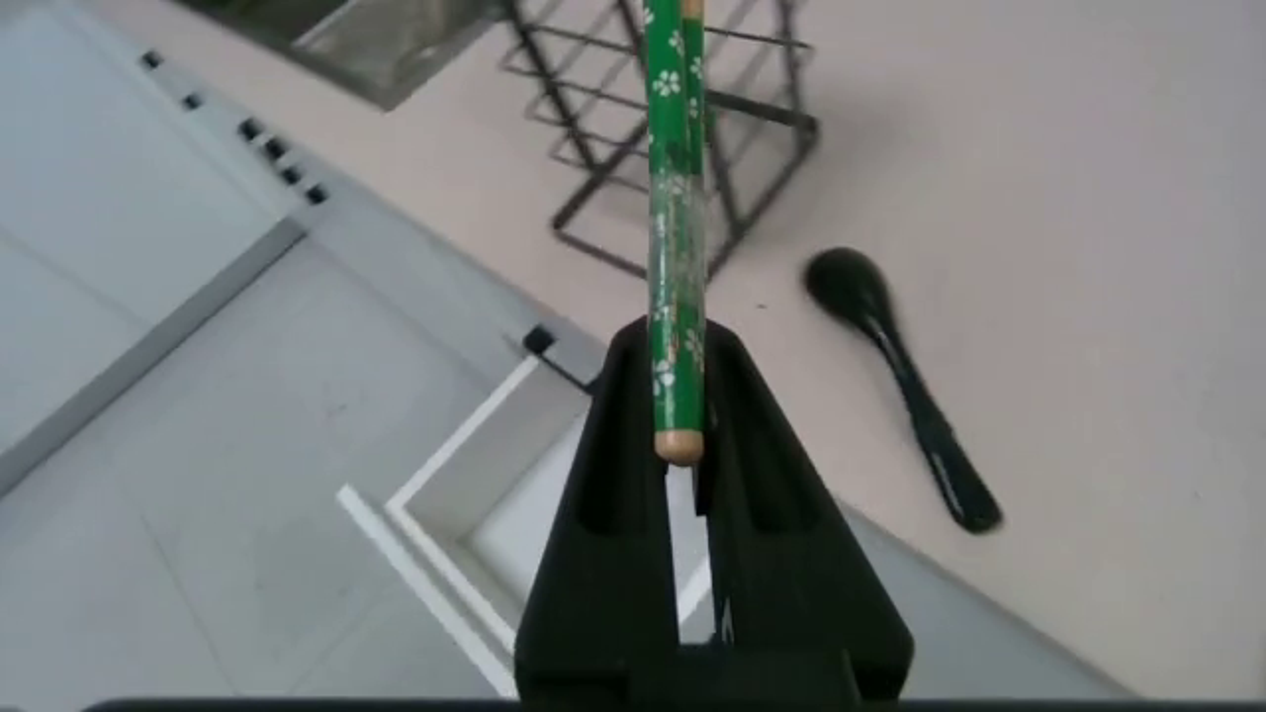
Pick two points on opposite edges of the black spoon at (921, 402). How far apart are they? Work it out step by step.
True size ≈ 15.3 cm
Endpoints: (825, 252), (998, 522)
Size in pixels = √((998 - 825)² + (522 - 252)²) = 321 px
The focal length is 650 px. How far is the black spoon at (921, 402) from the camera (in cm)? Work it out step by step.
Distance = focal length × true size / size in pixels = 650 × 15.3 / 321 = 31.0 cm
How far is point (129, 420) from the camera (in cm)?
158.0
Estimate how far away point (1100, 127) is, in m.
0.377
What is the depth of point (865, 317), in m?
0.321
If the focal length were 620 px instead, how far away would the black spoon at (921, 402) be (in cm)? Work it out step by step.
Distance = focal length × true size / size in pixels = 620 × 15.3 / 321 = 29.6 cm
